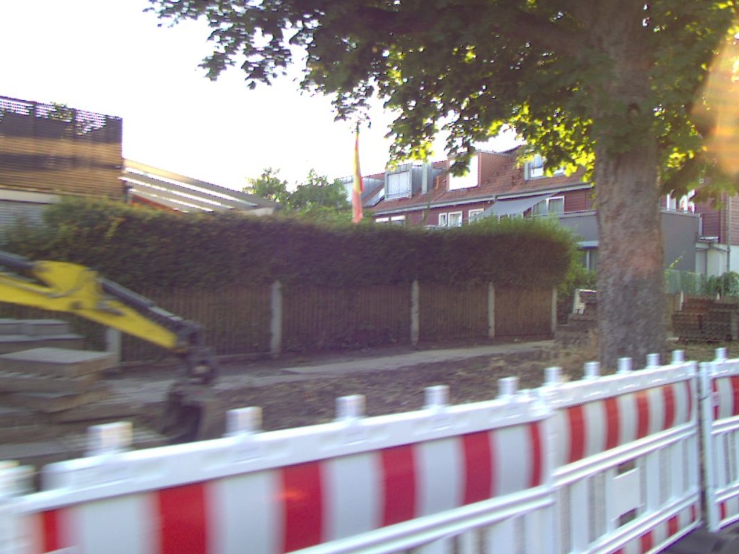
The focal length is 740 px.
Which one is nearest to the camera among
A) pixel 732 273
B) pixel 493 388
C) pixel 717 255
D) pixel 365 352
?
pixel 493 388

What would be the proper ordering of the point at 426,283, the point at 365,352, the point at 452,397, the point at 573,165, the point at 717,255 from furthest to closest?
the point at 717,255, the point at 573,165, the point at 426,283, the point at 365,352, the point at 452,397

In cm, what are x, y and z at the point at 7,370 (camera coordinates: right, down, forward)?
(-204, 51, 400)

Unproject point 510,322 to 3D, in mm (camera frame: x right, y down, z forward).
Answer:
(2950, 913, 15725)

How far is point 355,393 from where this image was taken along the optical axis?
25.7 feet

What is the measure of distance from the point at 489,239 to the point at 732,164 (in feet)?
14.5

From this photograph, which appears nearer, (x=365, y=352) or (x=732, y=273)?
(x=365, y=352)

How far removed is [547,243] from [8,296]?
13.5 m

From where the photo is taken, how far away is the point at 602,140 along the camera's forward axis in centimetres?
833

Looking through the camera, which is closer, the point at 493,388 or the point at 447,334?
the point at 493,388

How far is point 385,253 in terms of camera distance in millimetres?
13032

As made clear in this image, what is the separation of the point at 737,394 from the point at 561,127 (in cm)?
1065

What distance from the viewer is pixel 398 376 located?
348 inches

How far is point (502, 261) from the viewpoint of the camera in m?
15.3

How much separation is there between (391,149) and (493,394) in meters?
8.85

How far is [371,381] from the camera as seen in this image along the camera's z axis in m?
8.50

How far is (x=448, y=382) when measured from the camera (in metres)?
8.41

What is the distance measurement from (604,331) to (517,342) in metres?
3.88

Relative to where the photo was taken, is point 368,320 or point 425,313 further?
point 425,313

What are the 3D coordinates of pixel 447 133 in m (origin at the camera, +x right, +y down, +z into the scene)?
(1.51, -2.69, 14.47)

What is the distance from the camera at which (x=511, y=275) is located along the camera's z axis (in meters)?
15.6

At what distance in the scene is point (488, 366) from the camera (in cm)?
940

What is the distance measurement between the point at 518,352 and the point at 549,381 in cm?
212
